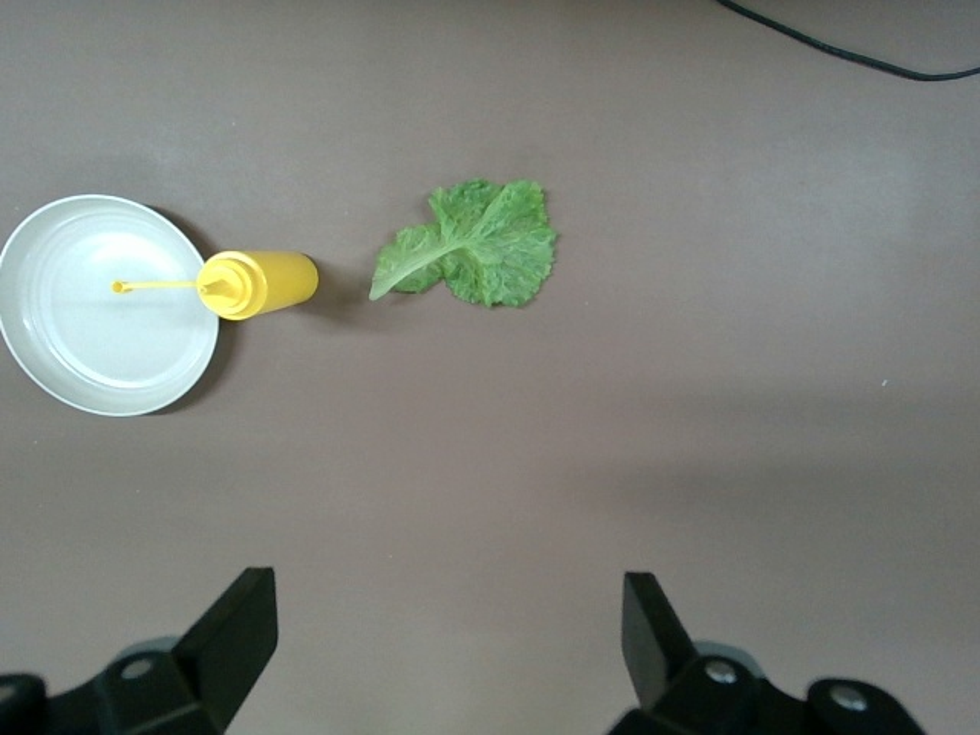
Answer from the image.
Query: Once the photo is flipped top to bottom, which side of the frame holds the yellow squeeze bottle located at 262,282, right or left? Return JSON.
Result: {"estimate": "left"}
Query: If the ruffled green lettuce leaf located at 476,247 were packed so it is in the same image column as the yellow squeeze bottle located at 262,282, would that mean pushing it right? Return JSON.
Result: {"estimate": "no"}
